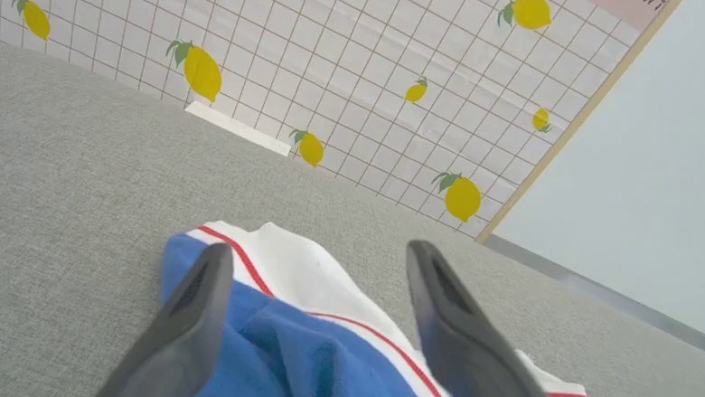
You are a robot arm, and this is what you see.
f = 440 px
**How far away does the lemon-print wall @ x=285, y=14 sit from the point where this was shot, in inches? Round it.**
31

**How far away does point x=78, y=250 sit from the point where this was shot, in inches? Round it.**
8

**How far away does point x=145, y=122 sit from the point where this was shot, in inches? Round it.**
13

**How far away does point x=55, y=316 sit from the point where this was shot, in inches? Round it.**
7

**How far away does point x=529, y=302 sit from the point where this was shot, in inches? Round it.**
15

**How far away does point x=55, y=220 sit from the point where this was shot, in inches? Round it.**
8

